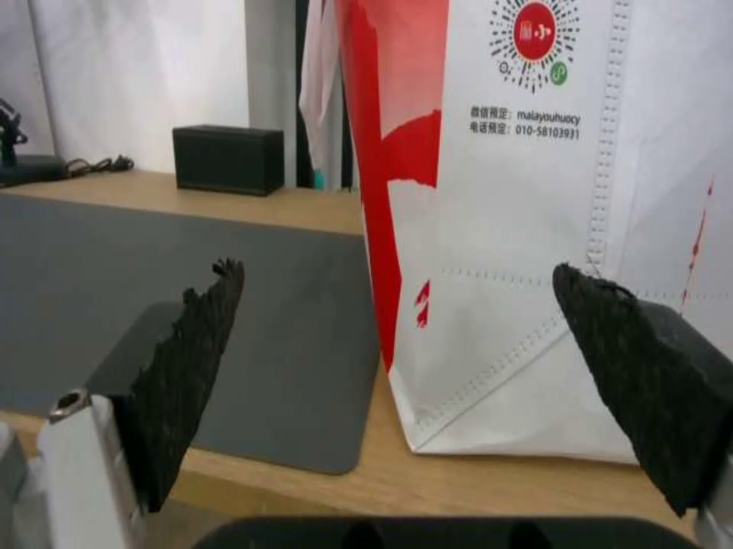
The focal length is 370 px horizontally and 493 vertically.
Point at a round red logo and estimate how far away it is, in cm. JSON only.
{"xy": [533, 25], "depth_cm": 19.0}
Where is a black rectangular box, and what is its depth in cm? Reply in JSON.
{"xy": [240, 161], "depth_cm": 76.9}
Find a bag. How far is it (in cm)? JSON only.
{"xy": [535, 134], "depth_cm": 19.7}
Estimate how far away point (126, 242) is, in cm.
53.7
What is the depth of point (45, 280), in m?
0.43
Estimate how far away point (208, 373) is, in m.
0.10
